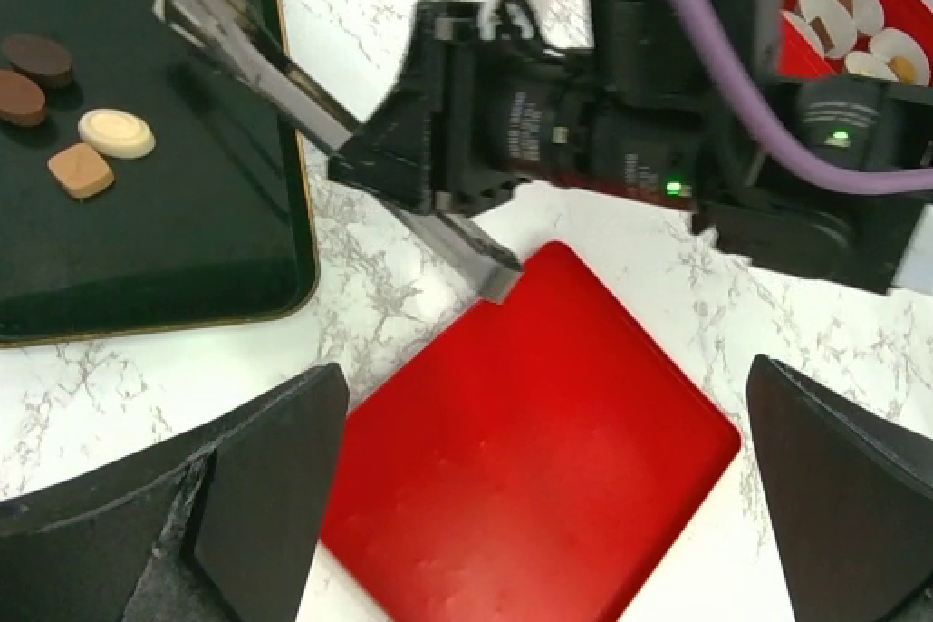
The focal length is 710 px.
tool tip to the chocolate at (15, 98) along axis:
24.9 cm
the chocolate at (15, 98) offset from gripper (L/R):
Left: 29.4 cm
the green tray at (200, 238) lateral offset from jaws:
Left: 20.6 cm
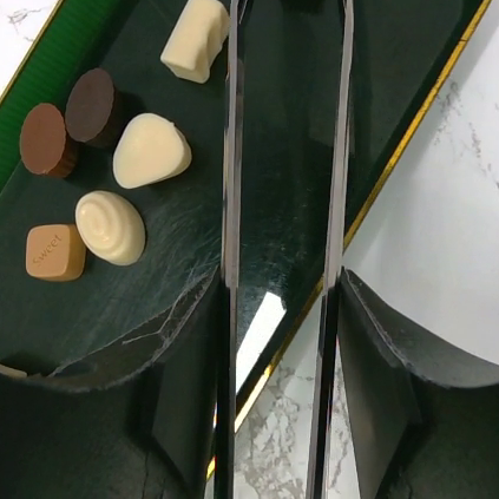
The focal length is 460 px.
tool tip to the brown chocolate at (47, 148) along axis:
8.3 cm
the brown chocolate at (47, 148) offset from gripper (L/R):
Left: 10.9 cm
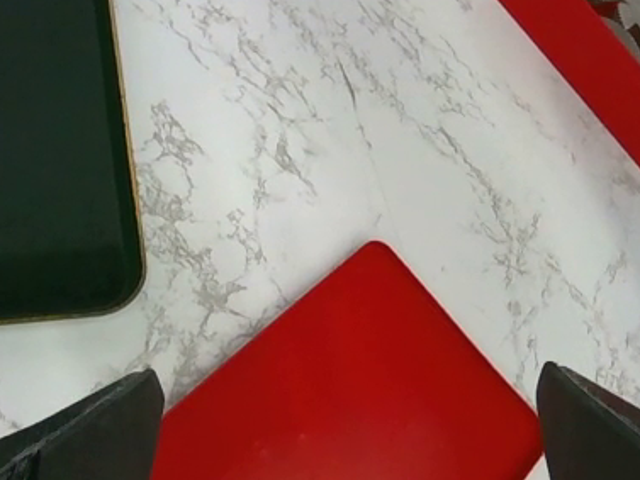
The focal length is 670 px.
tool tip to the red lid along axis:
10.9 cm
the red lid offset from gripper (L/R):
Left: 1.0 cm
